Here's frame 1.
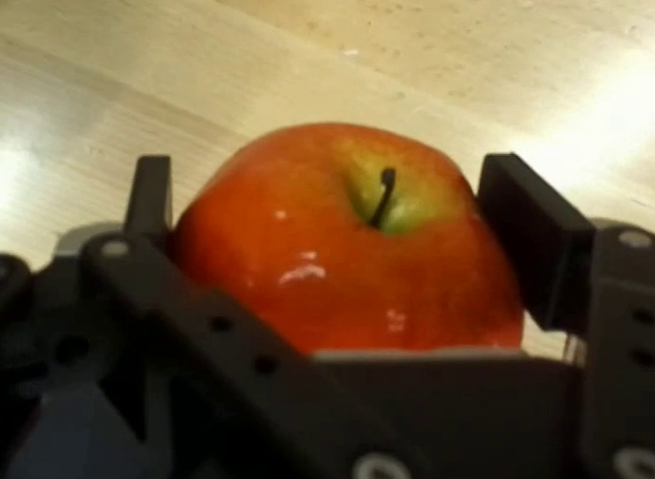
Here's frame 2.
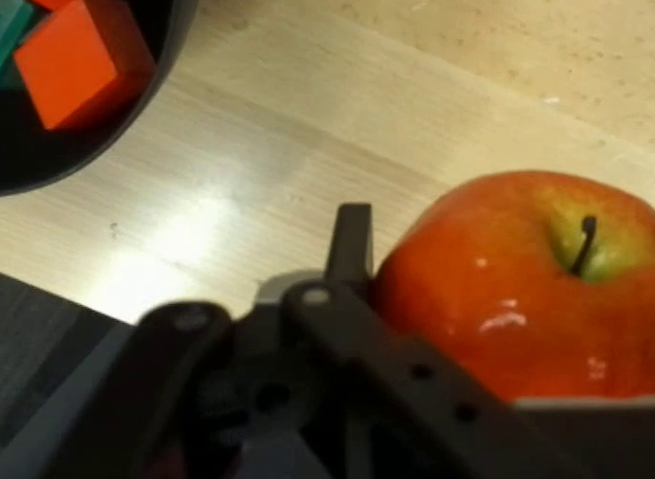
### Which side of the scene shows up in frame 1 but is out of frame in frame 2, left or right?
right

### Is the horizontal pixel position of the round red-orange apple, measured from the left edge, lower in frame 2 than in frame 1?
no

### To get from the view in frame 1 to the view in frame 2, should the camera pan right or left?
left

